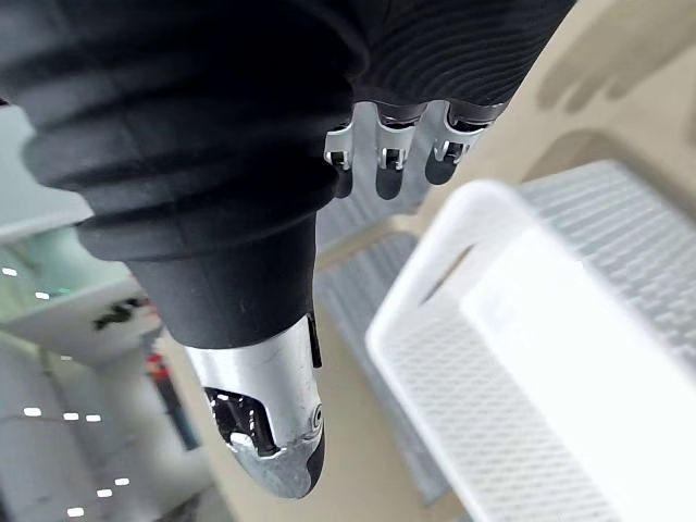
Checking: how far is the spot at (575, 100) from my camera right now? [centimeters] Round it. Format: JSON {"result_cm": 22}
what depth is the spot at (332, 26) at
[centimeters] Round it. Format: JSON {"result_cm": 5}
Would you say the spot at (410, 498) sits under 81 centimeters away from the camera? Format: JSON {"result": true}
